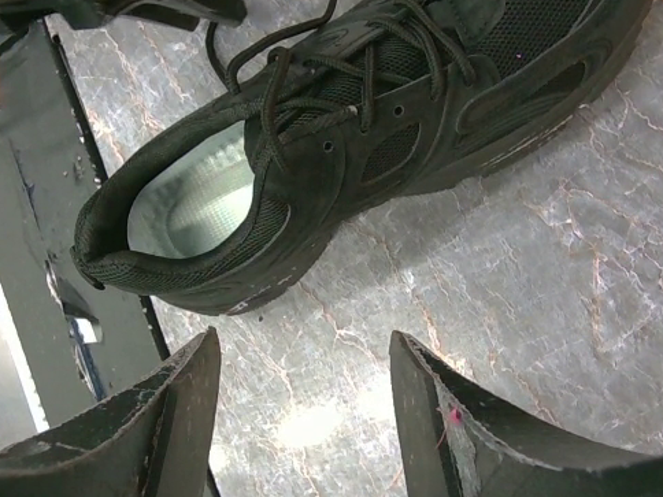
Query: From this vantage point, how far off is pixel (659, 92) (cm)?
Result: 25.5 centimetres
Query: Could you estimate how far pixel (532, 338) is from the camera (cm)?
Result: 27.2 centimetres
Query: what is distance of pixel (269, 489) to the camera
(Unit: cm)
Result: 32.1 centimetres
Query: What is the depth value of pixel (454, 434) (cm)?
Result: 8.4 centimetres
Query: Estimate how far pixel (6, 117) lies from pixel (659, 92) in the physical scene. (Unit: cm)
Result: 41.8 centimetres
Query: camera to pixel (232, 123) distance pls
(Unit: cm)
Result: 21.1 centimetres
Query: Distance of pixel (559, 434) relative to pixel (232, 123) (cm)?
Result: 16.9 centimetres
